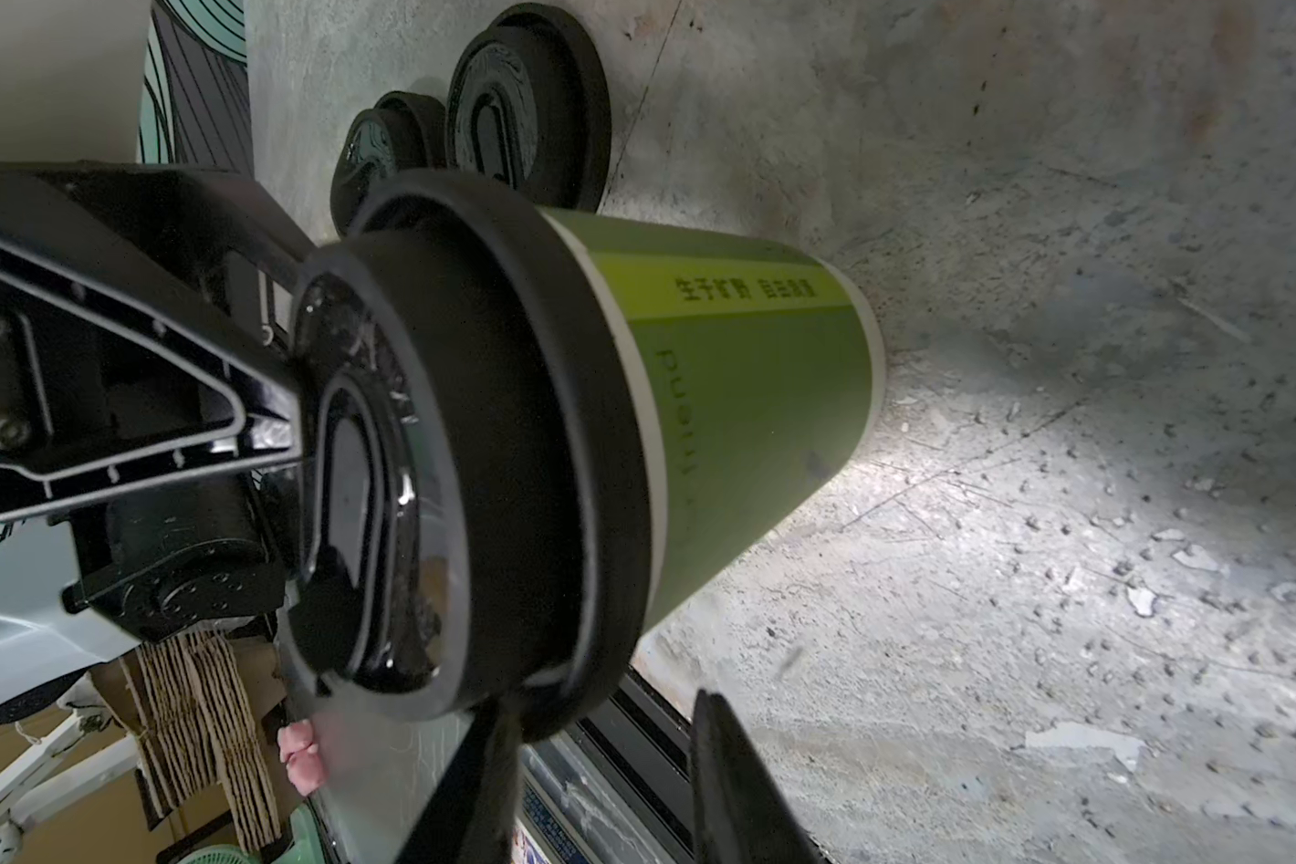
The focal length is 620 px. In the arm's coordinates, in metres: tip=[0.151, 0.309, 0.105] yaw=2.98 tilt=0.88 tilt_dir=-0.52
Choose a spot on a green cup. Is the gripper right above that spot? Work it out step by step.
Green cup: at (744, 328)
Going straight down, the gripper lands at: (886, 528)
Error right in the picture ≈ -0.001 m
Error up in the picture ≈ 0.054 m
Picture right, in the arm's axes = (cos(yaw), sin(yaw)) = (cos(2.98), sin(2.98)) = (-0.987, 0.161)
Picture up, in the arm's axes = (-sin(yaw), cos(yaw)) = (-0.161, -0.987)
Move = error right × picture right + error up × picture up = -0.001 × (-0.987, 0.161) + 0.054 × (-0.161, -0.987) = (-0.008, -0.053) m
Target = tip + move = (0.151, 0.309) + (-0.008, -0.053) = (0.143, 0.256) m
Distance to move = √((-0.008)² + (-0.053)²) = 0.054 m
Lined up (within 0.02 m)? 0.054 ≥ 0.02, so no
